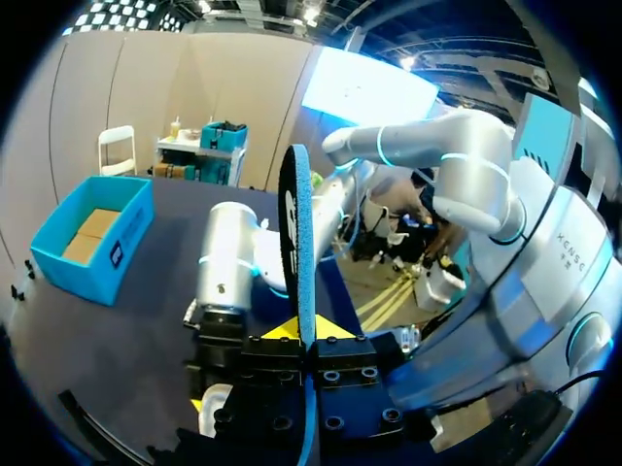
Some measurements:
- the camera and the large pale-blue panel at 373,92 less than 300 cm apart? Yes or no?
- yes
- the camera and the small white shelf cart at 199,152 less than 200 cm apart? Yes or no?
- yes
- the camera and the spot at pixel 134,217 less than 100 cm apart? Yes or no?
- yes
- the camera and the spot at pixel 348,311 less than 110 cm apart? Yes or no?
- yes
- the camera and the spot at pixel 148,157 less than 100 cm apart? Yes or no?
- no
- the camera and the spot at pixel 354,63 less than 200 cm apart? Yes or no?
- yes
